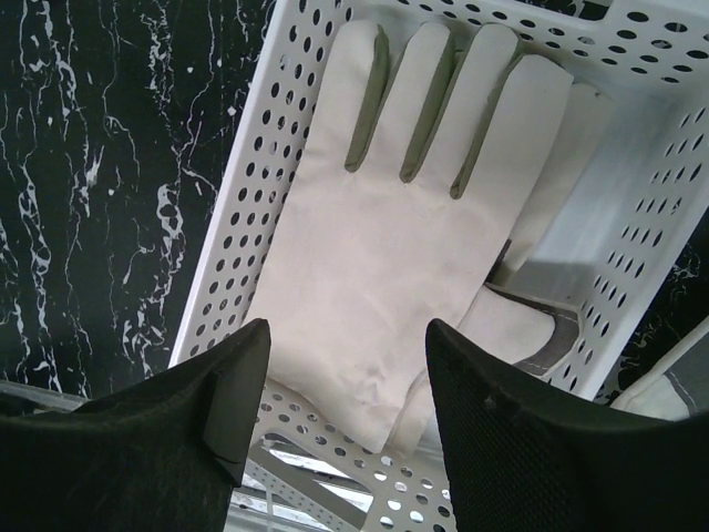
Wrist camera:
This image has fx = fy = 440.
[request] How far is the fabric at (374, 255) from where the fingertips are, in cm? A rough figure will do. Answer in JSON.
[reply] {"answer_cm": 13}
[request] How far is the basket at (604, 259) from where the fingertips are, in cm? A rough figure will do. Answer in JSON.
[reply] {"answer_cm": 17}
